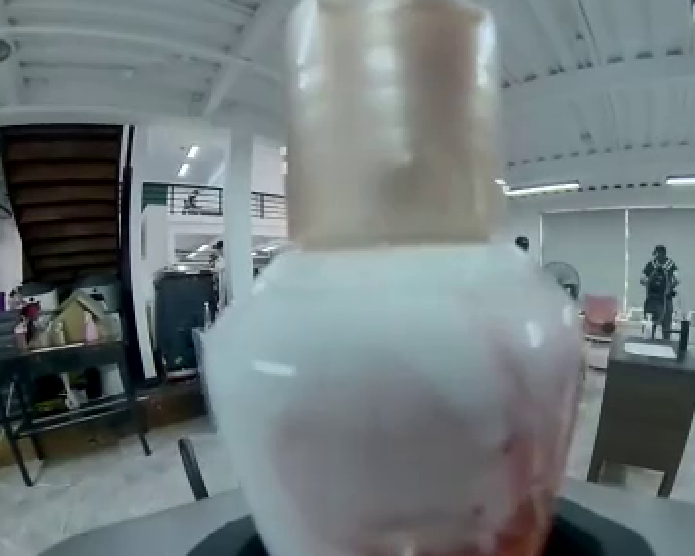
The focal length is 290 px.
far object the surface at (529, 143) vs the surface at (235, 85):
The surface at (529, 143)
depth reading for the surface at (598, 122):
239 cm
the surface at (169, 423) distance to camera:
233 cm
the surface at (277, 83) depth from viewpoint:
253 cm
the surface at (235, 290) distance from lens:
281 cm
the surface at (277, 83) / the surface at (598, 122) distance:
325 cm
the surface at (235, 85) / the surface at (529, 143) distance:
337 cm
distance from the surface at (235, 290) to the surface at (247, 157):
129 cm
